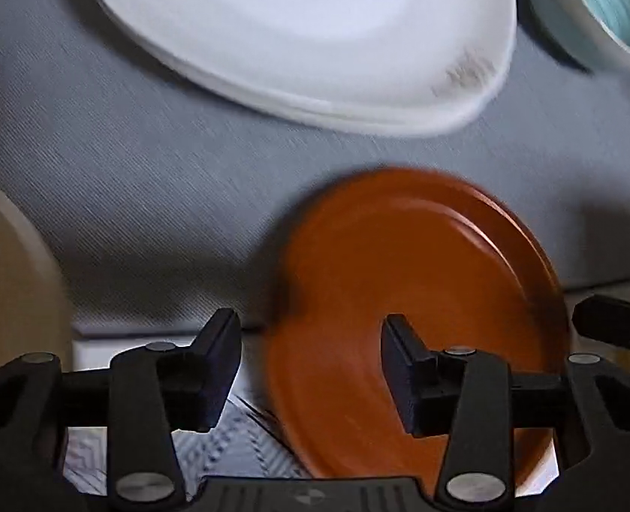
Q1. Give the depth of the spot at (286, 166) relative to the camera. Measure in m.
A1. 0.220 m.

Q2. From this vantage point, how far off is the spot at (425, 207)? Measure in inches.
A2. 9.3 in.

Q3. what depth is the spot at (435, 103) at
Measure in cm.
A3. 22.3 cm.

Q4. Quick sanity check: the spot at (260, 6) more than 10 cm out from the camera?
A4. Yes.

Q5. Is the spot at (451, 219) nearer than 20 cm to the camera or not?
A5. No.

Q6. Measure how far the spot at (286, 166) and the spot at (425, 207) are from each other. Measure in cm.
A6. 6.2 cm.

